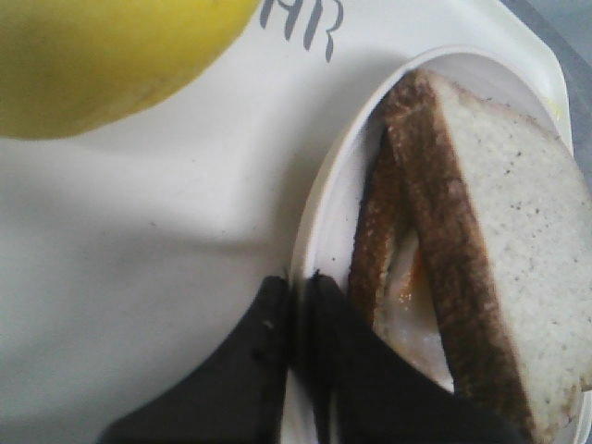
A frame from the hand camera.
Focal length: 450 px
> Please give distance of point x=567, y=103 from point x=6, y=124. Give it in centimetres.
about 37.7 cm
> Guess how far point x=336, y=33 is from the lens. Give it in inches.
about 7.7 in
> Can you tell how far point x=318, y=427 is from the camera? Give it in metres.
about 0.105 m
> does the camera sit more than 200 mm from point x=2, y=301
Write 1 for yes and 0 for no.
0
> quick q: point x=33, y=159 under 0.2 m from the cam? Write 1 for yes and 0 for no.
1
